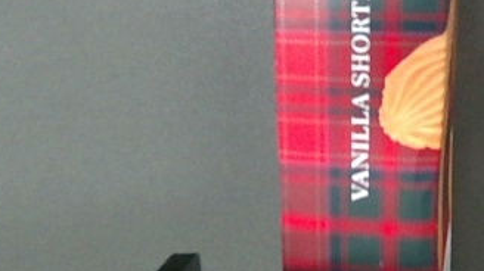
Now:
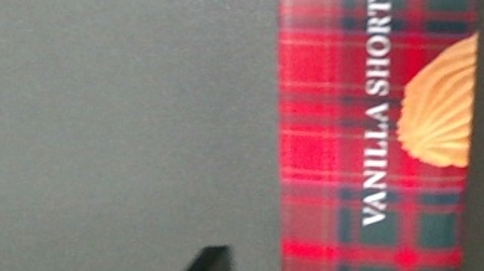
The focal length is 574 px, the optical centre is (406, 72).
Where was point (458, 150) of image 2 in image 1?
[432, 134]
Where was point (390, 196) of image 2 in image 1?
[373, 175]
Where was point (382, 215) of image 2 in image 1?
[367, 191]
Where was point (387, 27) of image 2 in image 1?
[367, 27]
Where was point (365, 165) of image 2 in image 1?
[351, 148]
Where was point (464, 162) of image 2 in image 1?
[438, 145]
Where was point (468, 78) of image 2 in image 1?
[440, 71]
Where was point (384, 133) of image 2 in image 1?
[367, 119]
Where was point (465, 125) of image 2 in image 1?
[438, 112]
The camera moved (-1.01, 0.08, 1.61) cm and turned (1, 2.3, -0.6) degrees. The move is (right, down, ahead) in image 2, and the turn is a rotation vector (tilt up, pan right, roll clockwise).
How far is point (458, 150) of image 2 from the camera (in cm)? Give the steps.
In image 1: (432, 134)
Lens distortion: small
Corrected for the turn = (432, 134) rotated by (-1, -2.3, 0.6) degrees = (408, 144)
Disparity in x = 408 - 458 = -50 px
Pixels from centre = 408 - 406 = 2 px
Depth = (focal length * move right - pixels from centre * move ahead) / disparity = (574 * (-1.01) - 2 * 1.61) / (-50) = (-579.74 - 3.22) / (-50) = -582.96 / (-50) = 11.7 cm
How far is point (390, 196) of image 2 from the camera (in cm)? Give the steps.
In image 1: (373, 175)
Lens distortion: small
Corrected for the turn = (373, 175) rotated by (-1, -2.3, 0.6) degrees = (349, 185)
Disparity in x = 349 - 390 = -41 px
Pixels from centre = 349 - 406 = -57 px
Depth = (focal length * move right - pixels from centre * move ahead) / disparity = (574 * (-1.01) - (-57) * 1.61) / (-41) = (-579.74 - (-91.77)) / (-41) = -487.97 / (-41) = 11.9 cm
